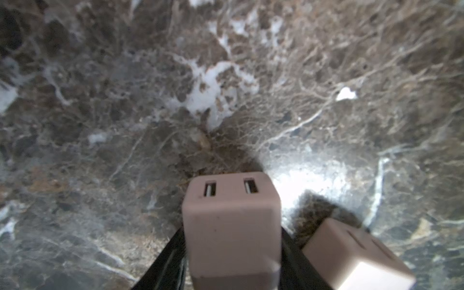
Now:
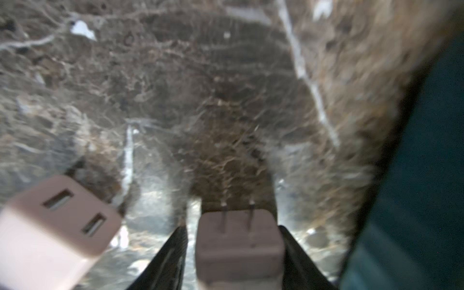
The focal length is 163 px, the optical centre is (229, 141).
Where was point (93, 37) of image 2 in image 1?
[354, 96]
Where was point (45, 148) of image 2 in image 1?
[308, 202]
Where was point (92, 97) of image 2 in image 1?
[351, 146]
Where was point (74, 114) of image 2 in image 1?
[334, 166]
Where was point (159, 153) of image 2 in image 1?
[406, 171]
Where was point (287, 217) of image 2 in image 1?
out of view
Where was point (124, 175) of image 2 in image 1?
[373, 200]
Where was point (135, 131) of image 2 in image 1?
[386, 160]
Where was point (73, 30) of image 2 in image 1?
[338, 98]
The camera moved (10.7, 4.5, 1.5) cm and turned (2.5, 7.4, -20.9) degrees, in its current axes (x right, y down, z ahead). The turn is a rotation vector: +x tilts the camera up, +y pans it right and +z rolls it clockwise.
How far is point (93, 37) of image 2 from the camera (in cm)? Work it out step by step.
In image 1: (354, 96)
Lens distortion: small, but non-square pixels can throw off triangulation
Estimated depth: about 6.7 cm
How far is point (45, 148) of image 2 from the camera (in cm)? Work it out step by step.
In image 1: (308, 202)
Lens distortion: small
Without the rotation = (308, 202) rotated by (-2.5, -7.4, 20.9) degrees = (258, 227)
Parallax in x = 258 - 45 = 213 px
Pixels from centre = 258 - 229 = 29 px
Depth = (focal length * move right - pixels from centre * move ahead) / parallax = (163 * 10.7 - 29 * 1.5) / 213 = (1744.1 - 43.5) / 213 = 1700.6 / 213 = 8.0 cm
